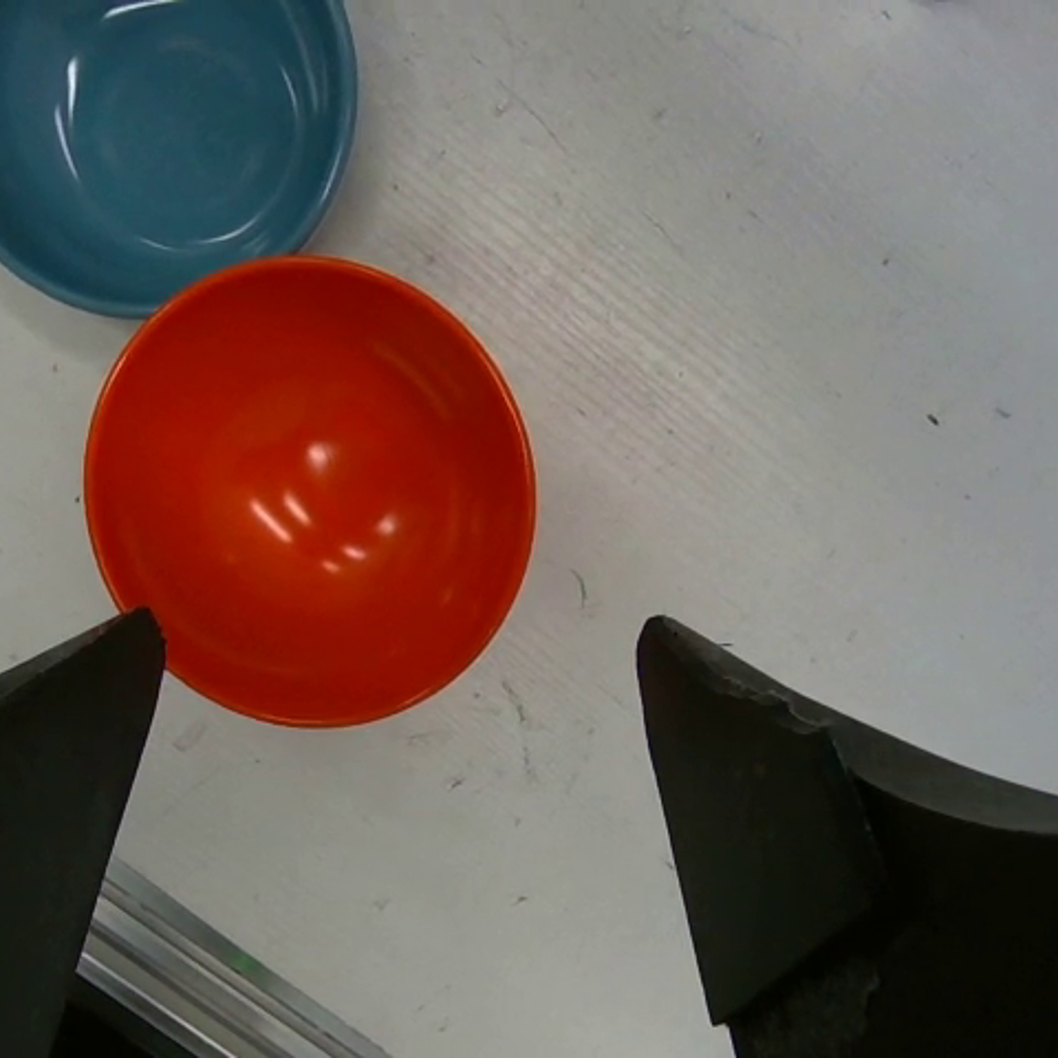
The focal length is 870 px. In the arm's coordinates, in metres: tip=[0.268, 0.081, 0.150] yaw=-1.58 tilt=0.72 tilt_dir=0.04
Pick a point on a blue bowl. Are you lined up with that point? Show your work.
Blue bowl: at (131, 148)
Where the gripper would land if lowered vertically: (425, 544)
Gap right in the image ≈ -0.092 m
Gap up in the image ≈ 0.114 m
Image right, in the arm's axes = (cos(yaw), sin(yaw)) = (cos(-1.58), sin(-1.58)) = (-0.009, -1.000)
Image up, in the arm's axes = (-sin(yaw), cos(yaw)) = (1.000, -0.009)
Move = gap right · image right + gap up · image up = -0.092 · (-0.009, -1.000) + 0.114 · (1.000, -0.009) = (0.115, 0.091) m
Target = tip + move = (0.268, 0.081) + (0.115, 0.091) = (0.383, 0.172) m
Distance to move = √(0.115² + 0.091²) = 0.147 m
Lined up (within 0.02 m)? 0.147 ≥ 0.02, so no
